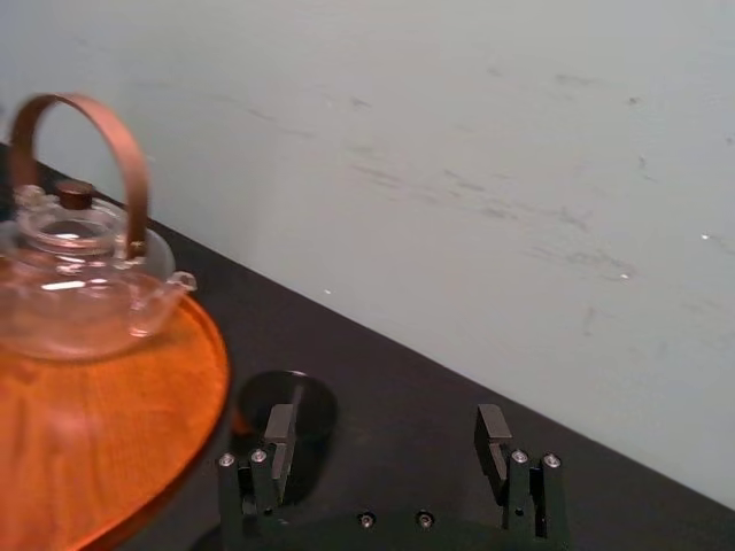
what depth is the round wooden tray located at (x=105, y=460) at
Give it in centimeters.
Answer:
Approx. 27.8 centimeters
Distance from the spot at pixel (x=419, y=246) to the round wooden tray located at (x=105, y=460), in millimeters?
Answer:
Approx. 316 millimeters
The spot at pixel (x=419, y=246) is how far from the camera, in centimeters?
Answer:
Approx. 45.7 centimeters
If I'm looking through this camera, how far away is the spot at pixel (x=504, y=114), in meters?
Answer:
Approx. 0.390 meters
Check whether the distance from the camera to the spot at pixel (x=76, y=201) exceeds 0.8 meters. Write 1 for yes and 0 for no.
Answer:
0
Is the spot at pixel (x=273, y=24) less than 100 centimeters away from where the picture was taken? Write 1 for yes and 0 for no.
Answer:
1
